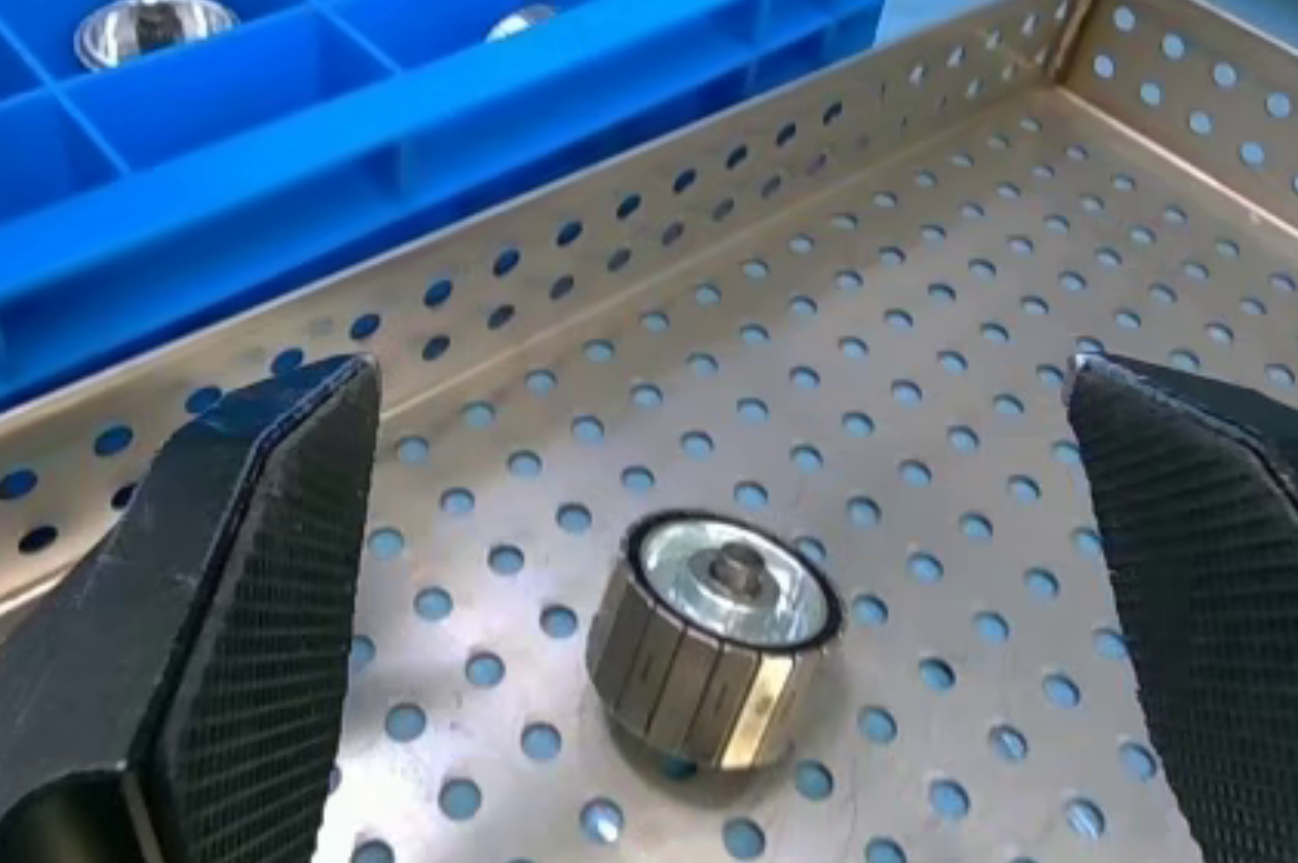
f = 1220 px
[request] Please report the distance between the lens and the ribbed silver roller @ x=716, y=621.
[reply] 17.9 cm.
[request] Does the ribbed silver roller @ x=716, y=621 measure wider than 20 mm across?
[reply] Yes.
